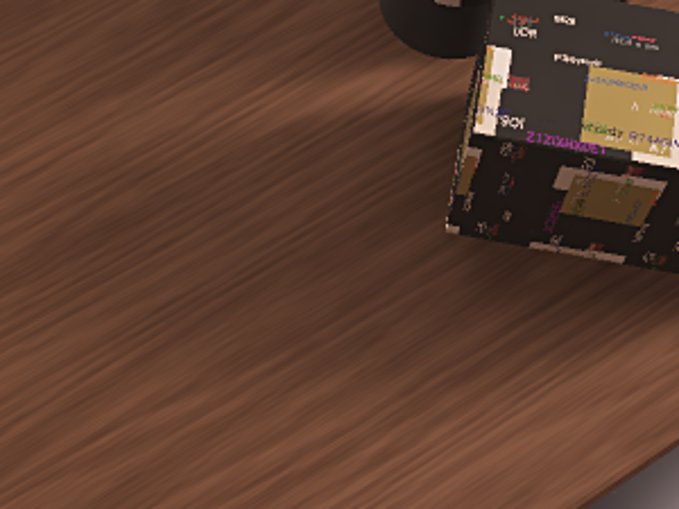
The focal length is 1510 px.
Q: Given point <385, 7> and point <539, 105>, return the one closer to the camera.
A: point <539, 105>
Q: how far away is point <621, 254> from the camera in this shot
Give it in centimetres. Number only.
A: 58.9
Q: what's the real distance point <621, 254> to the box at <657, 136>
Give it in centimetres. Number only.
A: 7.6
